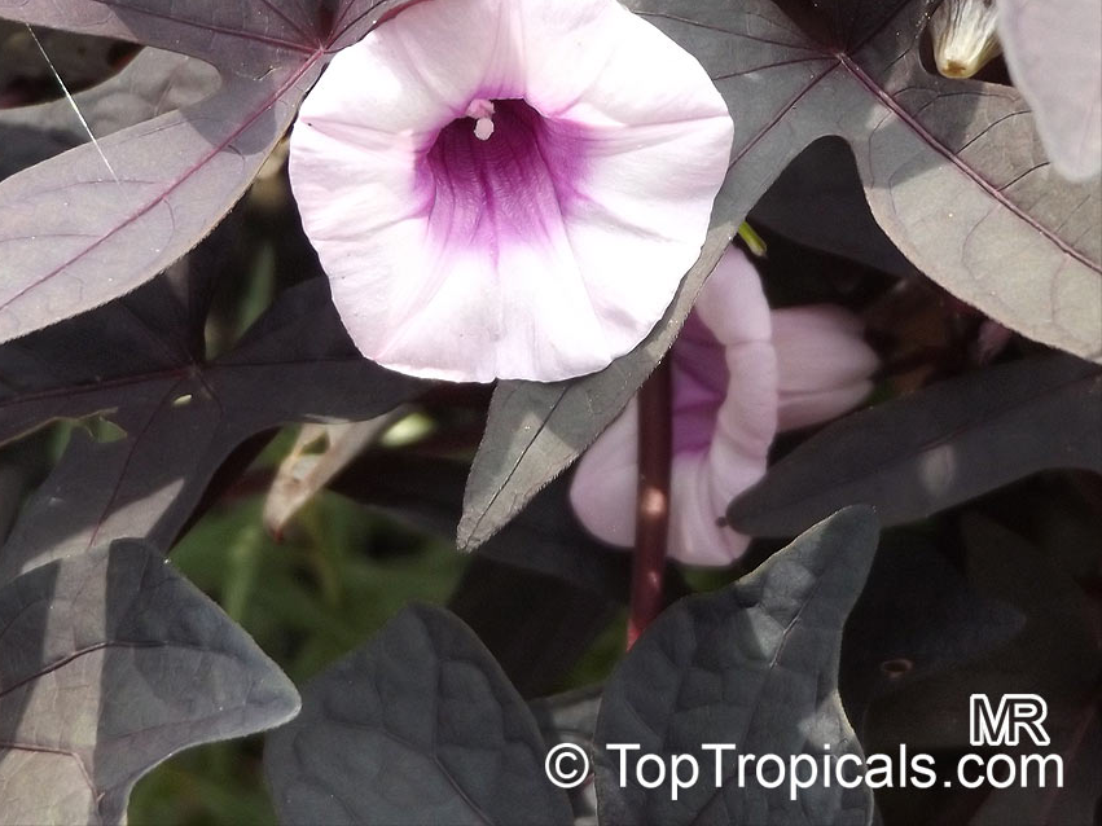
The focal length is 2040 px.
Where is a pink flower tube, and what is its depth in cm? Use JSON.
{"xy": [506, 176], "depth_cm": 25.8}
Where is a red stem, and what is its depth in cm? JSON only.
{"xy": [652, 499], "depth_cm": 28.6}
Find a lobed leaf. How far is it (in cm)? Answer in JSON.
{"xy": [200, 429], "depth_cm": 28.6}
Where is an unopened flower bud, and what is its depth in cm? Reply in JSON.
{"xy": [966, 26], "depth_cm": 26.1}
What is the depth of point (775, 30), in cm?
25.3
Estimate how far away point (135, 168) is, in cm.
24.4
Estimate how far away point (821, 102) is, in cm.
25.3
